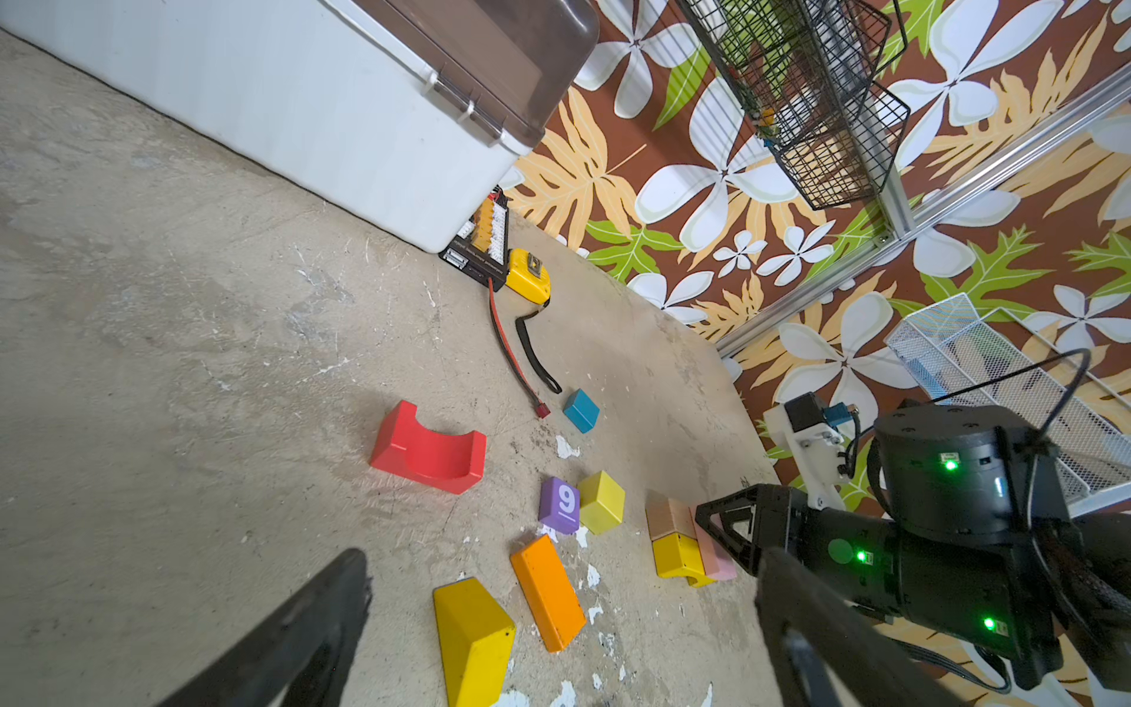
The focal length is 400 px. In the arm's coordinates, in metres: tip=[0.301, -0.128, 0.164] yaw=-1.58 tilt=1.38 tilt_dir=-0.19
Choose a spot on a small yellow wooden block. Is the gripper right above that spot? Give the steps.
Small yellow wooden block: pixel (473, 622)
Spot straight below the gripper: (318, 692)
Offset right in the picture ≈ 0.058 m
Offset up in the picture ≈ 0.030 m
Picture right, in the arm's axes = (cos(yaw), sin(yaw)) = (cos(-1.58), sin(-1.58)) = (-0.009, -1.000)
Picture up, in the arm's axes = (-sin(yaw), cos(yaw)) = (1.000, -0.009)
Move = offset right × picture right + offset up × picture up = 0.058 × (-0.009, -1.000) + 0.030 × (1.000, -0.009) = (0.029, -0.058) m
New position = tip + move = (0.301, -0.128) + (0.029, -0.058) = (0.330, -0.186) m
Distance to move = √(0.029² + (-0.058)²) = 0.065 m
Lined up (within 0.02 m)? 0.065 ≥ 0.02, so no
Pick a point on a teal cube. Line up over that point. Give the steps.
Teal cube: pixel (583, 410)
Spot straight below the gripper: (318, 692)
Offset right in the picture ≈ 0.149 m
Offset up in the picture ≈ 0.212 m
Picture right, in the arm's axes = (cos(yaw), sin(yaw)) = (cos(-1.58), sin(-1.58)) = (-0.009, -1.000)
Picture up, in the arm's axes = (-sin(yaw), cos(yaw)) = (1.000, -0.009)
Move = offset right × picture right + offset up × picture up = 0.149 × (-0.009, -1.000) + 0.212 × (1.000, -0.009) = (0.211, -0.151) m
New position = tip + move = (0.301, -0.128) + (0.211, -0.151) = (0.512, -0.279) m
Distance to move = √(0.211² + (-0.151)²) = 0.259 m
Lined up before the move (within 0.02 m)? 0.259 ≥ 0.02, so no
